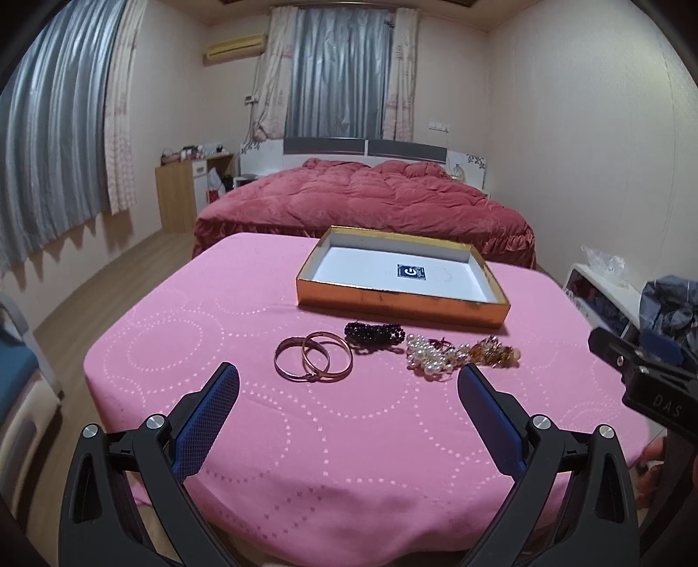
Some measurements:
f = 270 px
Which is the more faraway one, the spot at (546, 332) or the spot at (419, 127)? the spot at (419, 127)
Find a red bed and give the pixel. (371, 205)
Depth to the spot at (335, 520), please. 14.0 centimetres
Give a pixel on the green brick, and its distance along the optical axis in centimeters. can't see any green brick
closer one? the open gold-edged box / the spot at (212, 180) the open gold-edged box
Which would the camera see as farther away: the spot at (462, 449) or the wooden desk? the wooden desk
Find the pink table and give the pixel. (349, 436)
